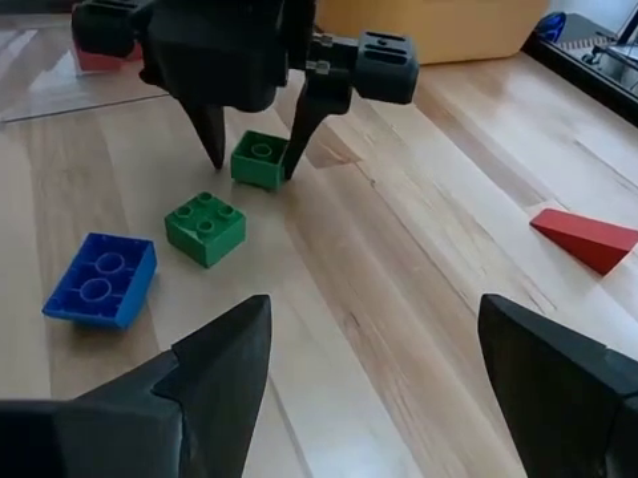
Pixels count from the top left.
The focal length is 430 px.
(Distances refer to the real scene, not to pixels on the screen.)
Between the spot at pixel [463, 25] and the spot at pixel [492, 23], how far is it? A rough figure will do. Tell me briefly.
Somewhere around 0.04 metres.
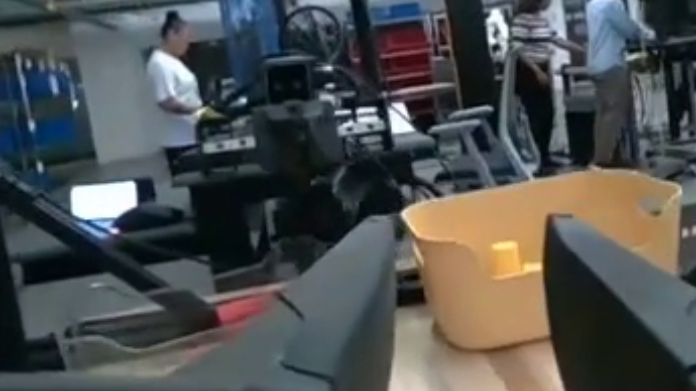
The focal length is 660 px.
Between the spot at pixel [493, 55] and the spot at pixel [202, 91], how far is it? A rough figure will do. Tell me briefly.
Somewhere around 1.86 metres.
